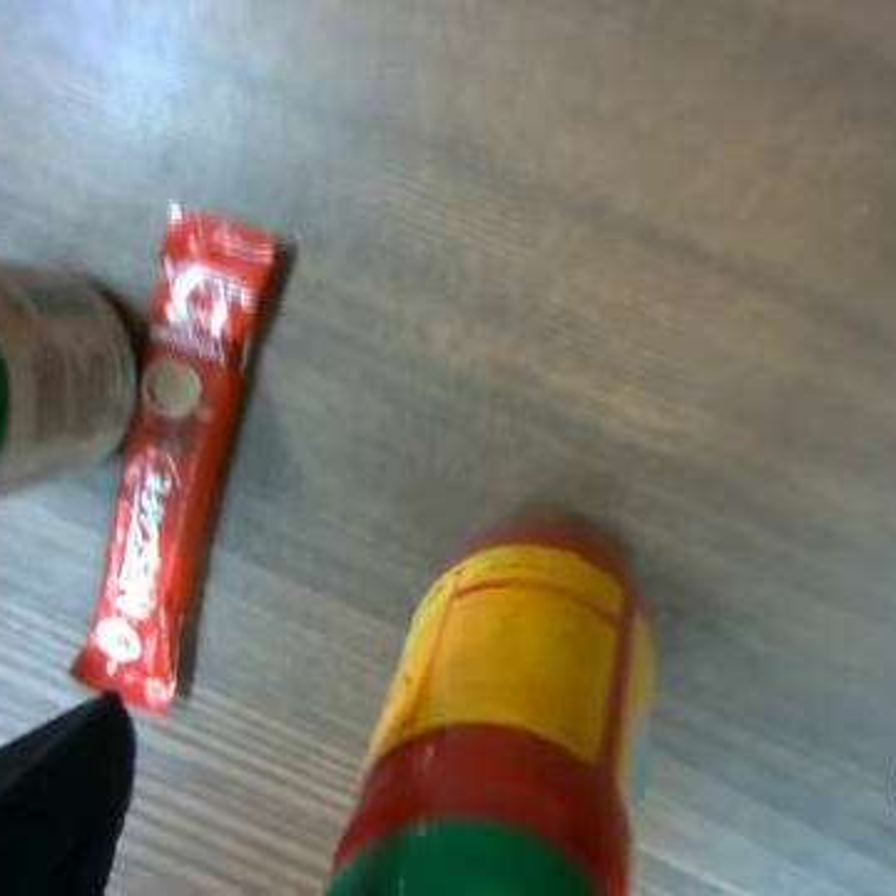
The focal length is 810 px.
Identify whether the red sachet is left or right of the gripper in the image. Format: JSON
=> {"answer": "left"}
